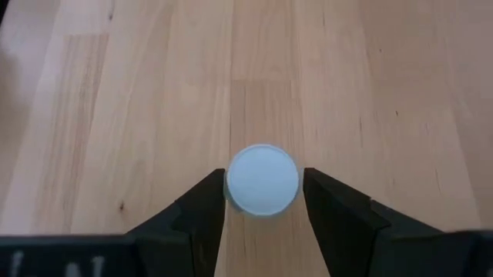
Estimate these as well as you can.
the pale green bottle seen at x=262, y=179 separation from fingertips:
20 millimeters
